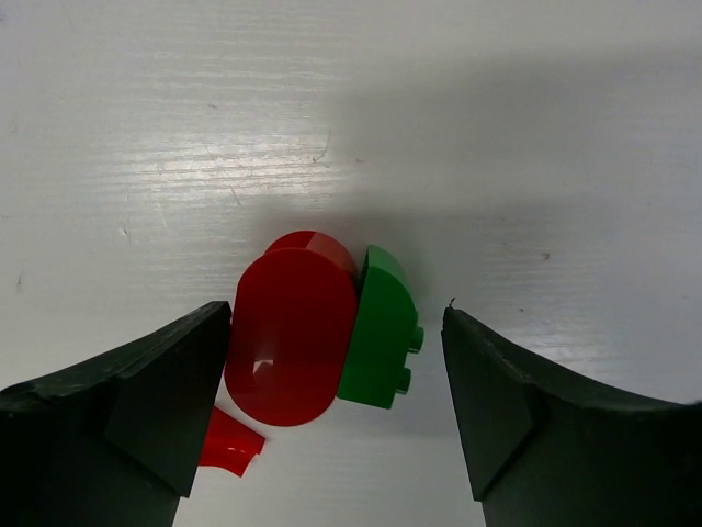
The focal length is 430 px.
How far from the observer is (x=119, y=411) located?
8.0cm

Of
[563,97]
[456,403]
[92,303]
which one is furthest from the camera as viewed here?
[92,303]

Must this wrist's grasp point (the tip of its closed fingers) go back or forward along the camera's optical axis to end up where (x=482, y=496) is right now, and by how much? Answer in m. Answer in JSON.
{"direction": "back", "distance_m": 0.047}

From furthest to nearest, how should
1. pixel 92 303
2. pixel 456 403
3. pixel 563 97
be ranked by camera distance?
pixel 92 303
pixel 563 97
pixel 456 403

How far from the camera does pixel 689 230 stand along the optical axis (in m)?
0.159

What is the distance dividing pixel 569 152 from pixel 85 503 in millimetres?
169

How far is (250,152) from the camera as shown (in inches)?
6.16

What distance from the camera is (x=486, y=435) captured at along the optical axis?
0.324 ft

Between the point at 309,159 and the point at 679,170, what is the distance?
0.438 feet

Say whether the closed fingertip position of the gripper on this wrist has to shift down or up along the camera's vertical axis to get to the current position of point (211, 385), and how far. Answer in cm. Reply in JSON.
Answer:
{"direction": "down", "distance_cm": 2.0}

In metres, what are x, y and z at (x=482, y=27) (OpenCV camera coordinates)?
(0.044, -0.081, 0.145)

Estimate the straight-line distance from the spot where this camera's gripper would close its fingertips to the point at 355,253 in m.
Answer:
0.028

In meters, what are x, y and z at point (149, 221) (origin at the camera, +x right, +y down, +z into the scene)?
(-0.077, -0.018, 0.164)

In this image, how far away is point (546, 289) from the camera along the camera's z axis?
0.543 ft

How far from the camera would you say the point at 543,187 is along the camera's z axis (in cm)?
15.6

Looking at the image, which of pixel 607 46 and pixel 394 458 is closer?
pixel 607 46

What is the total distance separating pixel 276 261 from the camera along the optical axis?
0.133m

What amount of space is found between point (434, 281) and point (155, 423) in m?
0.108

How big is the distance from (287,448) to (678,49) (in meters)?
0.210

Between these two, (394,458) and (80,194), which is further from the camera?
(394,458)

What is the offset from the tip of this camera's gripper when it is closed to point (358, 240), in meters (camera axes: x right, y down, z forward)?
(0.009, -0.027, 0.014)

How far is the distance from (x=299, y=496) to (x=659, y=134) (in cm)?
20.4

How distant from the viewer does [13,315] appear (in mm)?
175

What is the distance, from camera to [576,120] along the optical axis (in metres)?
0.151

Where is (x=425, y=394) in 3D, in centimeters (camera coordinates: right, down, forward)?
(3.1, 5.3, 17.8)

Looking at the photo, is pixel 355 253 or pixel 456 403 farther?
pixel 355 253
